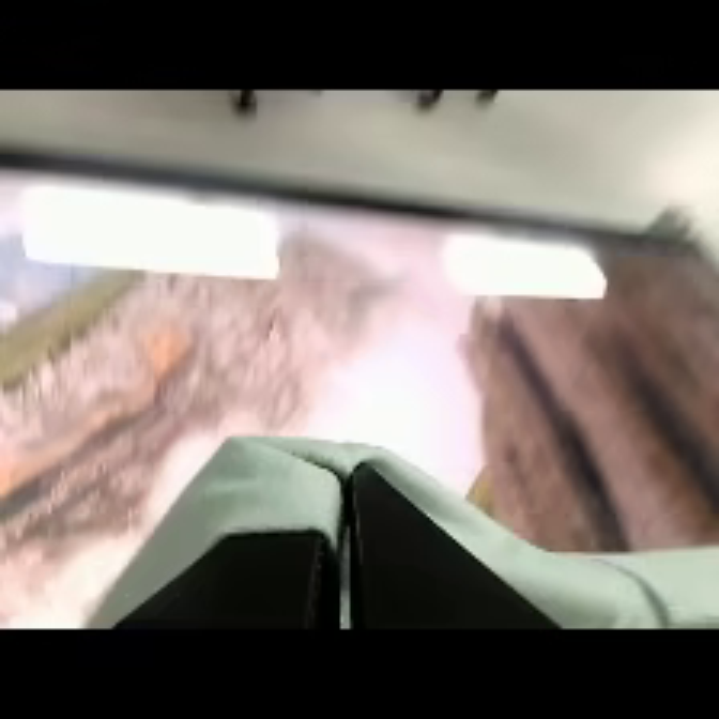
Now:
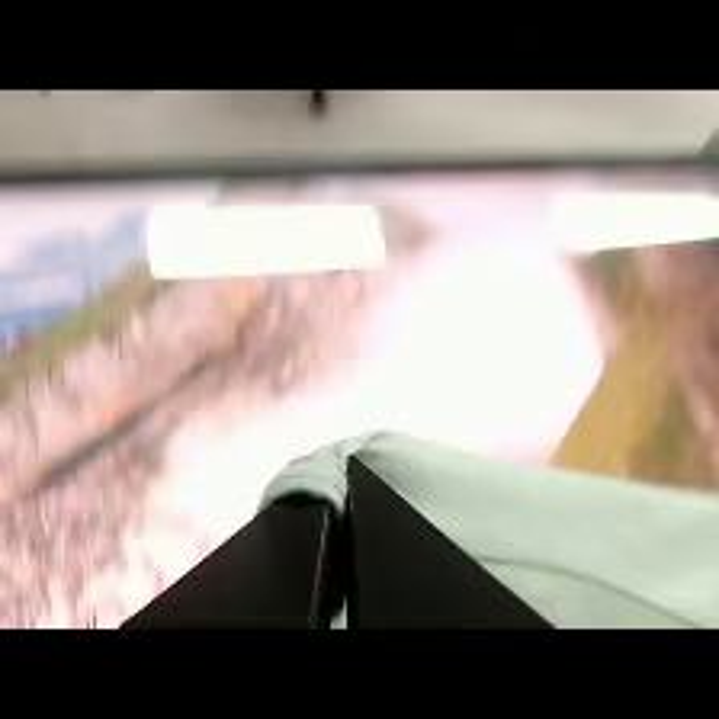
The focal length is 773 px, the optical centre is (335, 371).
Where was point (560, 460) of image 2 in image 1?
hidden
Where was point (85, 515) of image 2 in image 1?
out of view
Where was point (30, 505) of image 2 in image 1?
out of view
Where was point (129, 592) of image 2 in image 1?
out of view
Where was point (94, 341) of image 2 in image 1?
out of view
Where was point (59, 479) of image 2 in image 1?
out of view
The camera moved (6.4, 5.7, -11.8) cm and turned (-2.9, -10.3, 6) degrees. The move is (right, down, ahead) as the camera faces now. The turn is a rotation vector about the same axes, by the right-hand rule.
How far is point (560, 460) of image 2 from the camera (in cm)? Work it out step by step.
Match in image 1: hidden, so can't triangulate
Depth by eye ≈ 72.7 cm
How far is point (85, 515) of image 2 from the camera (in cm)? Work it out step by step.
Match in image 1: out of view, so can't triangulate
Depth by eye ≈ 60.6 cm
